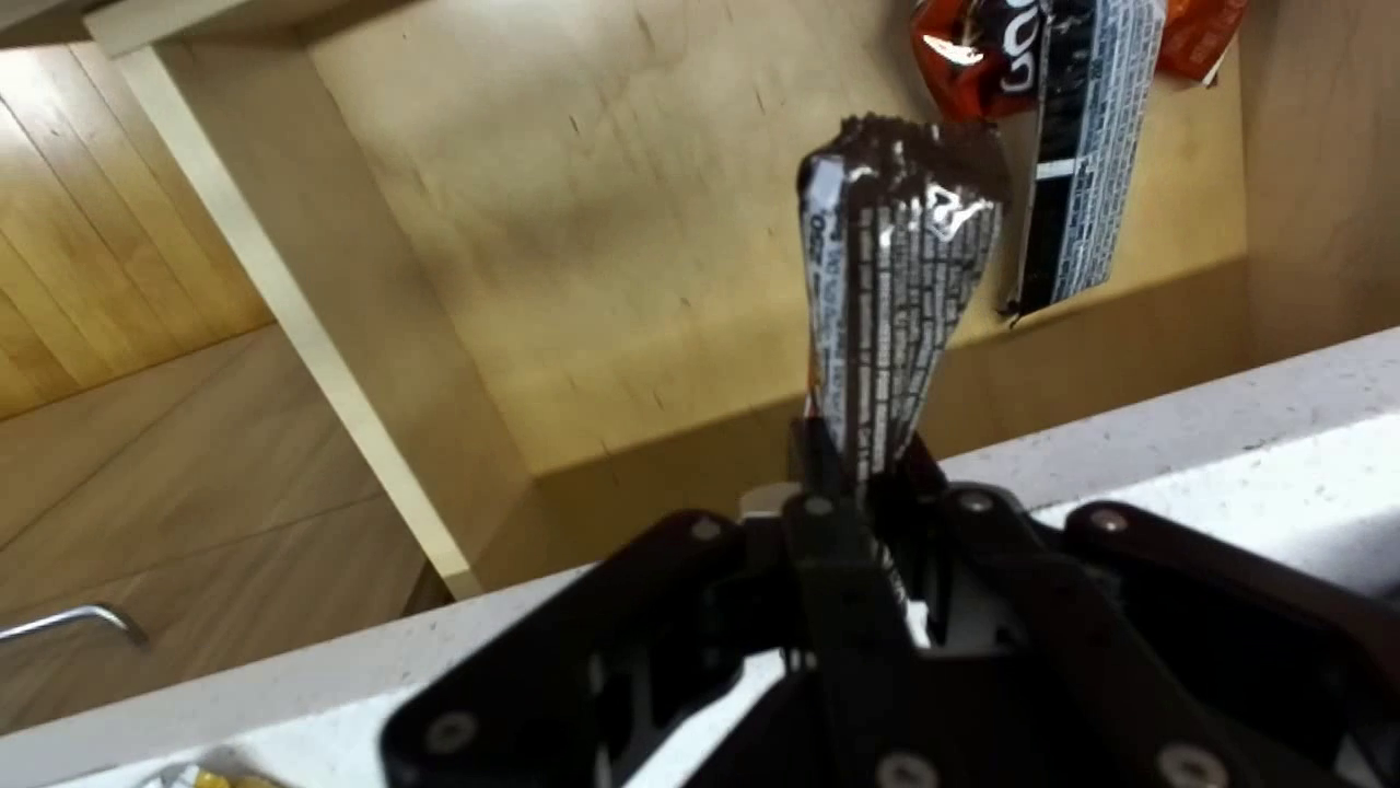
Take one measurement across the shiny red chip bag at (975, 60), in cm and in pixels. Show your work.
Physical span ≈ 4.0 cm
Edges: (917, 60), (1038, 60)
Span in pixels = 1038 − 917 = 121 px
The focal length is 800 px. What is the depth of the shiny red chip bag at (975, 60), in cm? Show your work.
Distance from the camera = focal length × physical span / span in pixels = 800 × 4.0 / 121 = 26.4 cm
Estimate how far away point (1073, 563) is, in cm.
10.4
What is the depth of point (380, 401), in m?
0.284
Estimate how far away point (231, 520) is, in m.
0.502
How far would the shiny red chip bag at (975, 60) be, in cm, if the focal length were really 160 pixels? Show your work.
Distance from the camera = focal length × physical span / span in pixels = 160 × 4.0 / 121 = 5.3 cm
